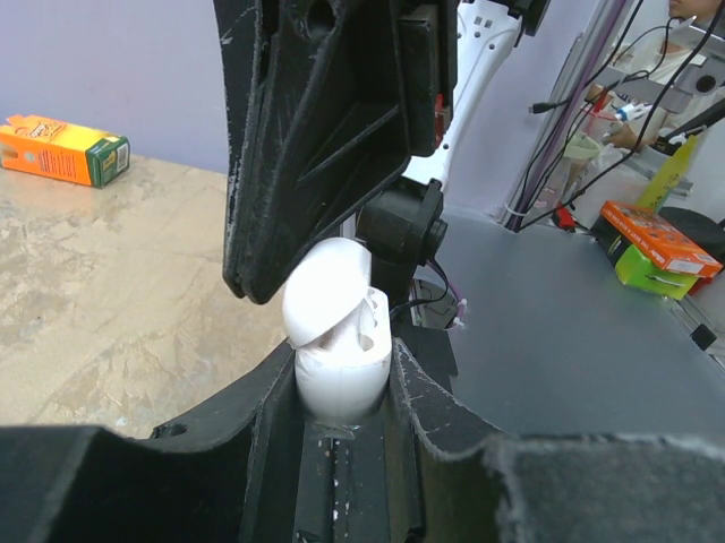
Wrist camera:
Determine whether the spot at (255,334) is positioned farther from the camera than the lid at (326,289). (yes/no) -> yes
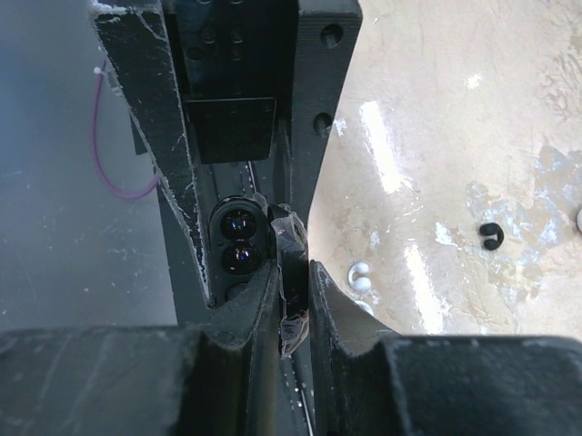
Determine whether the spot at (363,242) is positioned farther from the camera than the spot at (234,243). (yes/no) -> yes
